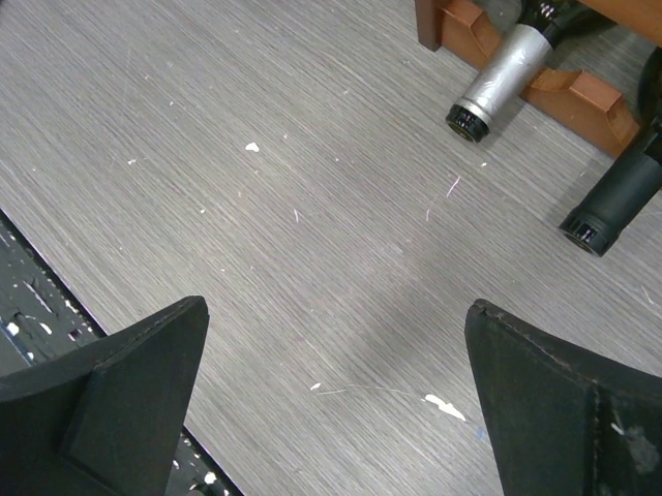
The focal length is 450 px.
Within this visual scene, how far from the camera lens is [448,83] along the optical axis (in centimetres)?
31.4

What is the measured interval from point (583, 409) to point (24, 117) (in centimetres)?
47.6

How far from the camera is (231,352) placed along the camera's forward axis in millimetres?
335

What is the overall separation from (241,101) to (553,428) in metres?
0.325

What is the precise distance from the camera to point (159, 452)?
0.113 meters

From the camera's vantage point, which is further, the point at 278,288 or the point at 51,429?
the point at 278,288

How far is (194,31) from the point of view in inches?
14.45

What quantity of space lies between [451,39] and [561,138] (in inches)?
3.90

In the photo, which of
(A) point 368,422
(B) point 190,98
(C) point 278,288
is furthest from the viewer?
(B) point 190,98

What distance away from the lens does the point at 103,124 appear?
38.0cm

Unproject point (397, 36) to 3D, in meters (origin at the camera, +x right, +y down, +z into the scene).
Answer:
(0.049, -0.154, 0.326)

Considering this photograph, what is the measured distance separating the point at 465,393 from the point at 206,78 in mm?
307

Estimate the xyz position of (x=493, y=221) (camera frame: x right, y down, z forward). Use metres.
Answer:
(0.110, -0.018, 0.299)

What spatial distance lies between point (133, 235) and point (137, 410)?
29.1 cm

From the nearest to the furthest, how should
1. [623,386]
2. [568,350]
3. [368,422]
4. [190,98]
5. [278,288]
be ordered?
[623,386], [568,350], [368,422], [278,288], [190,98]

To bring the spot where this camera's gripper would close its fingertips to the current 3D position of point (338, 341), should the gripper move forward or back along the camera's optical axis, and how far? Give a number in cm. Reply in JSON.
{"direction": "forward", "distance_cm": 16.8}

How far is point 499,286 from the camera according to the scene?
294 millimetres

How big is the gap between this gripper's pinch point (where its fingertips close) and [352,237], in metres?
0.175

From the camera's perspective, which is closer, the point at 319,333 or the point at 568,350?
the point at 568,350

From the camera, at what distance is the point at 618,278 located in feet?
0.910

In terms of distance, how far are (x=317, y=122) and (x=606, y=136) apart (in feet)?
0.631

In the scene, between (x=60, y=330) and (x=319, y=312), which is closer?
(x=319, y=312)

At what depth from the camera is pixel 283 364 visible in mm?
325

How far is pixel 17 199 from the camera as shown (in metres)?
0.395

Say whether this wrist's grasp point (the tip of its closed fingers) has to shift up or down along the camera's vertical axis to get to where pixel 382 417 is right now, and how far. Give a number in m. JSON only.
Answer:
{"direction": "down", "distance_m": 0.097}

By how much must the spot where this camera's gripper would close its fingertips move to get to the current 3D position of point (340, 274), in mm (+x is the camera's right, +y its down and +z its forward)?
(7, -1, 172)

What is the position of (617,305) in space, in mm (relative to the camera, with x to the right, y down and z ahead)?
(181, 36, 276)
